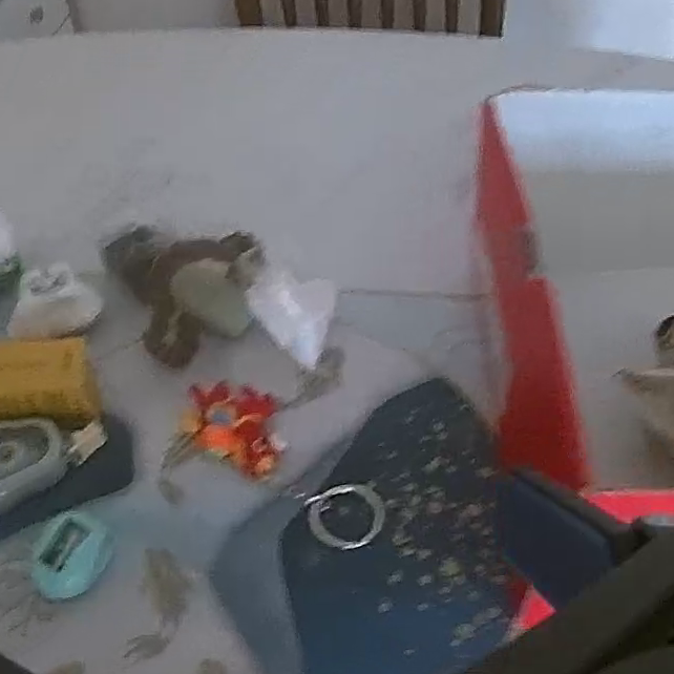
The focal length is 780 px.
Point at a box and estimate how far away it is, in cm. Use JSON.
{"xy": [623, 212], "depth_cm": 37.5}
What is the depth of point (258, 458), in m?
0.34
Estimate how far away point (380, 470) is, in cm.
33.6
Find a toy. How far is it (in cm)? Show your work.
Location: (191, 282)
Edge pixels: (144, 304), (260, 247)
Apparent size = √((260 − 144)² + (304 − 247)²) = 129 px
Actual size ≈ 6.5 cm
Distance = focal length × actual size ÷ apparent size = 780 × 6.5 ÷ 129 = 39.3 cm
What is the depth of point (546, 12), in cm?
122.2
